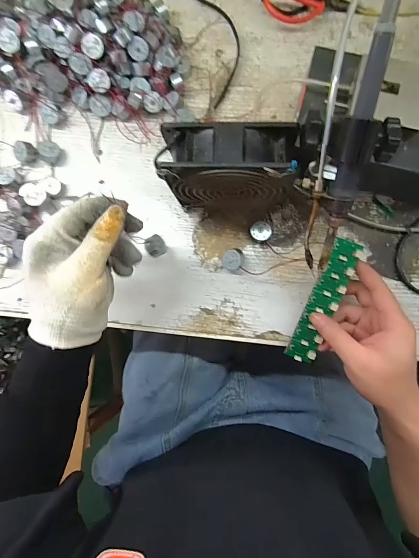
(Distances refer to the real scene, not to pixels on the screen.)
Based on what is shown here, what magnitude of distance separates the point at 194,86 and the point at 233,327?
0.305 meters

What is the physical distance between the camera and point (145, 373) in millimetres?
447

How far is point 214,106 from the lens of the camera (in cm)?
37.6

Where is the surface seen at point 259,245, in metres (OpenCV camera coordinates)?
(0.060, -0.041, 0.363)

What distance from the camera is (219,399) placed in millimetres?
434

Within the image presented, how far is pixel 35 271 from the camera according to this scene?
0.248 metres

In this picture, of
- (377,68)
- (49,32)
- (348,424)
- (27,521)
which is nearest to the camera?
(377,68)

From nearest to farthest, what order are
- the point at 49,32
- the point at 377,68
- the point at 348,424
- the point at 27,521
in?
the point at 377,68 → the point at 27,521 → the point at 49,32 → the point at 348,424

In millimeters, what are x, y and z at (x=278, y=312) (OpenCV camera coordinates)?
(80, 39, 357)

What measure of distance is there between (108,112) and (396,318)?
1.299 feet

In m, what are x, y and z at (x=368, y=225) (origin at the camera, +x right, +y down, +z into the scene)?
(0.189, -0.064, 0.356)

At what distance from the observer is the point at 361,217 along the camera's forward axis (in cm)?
35.6

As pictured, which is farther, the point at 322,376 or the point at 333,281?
the point at 322,376

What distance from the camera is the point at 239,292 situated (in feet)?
1.180

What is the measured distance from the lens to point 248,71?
0.379 m

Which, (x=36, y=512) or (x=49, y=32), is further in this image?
(x=49, y=32)

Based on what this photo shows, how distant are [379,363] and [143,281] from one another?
26.2 centimetres

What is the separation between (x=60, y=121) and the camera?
0.382m

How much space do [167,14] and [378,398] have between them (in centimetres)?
50.3

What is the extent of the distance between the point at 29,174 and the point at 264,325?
34.5 cm

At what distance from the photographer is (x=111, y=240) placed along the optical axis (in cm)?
25.5

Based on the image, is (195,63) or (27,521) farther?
(195,63)

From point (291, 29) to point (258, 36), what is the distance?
4.2 centimetres
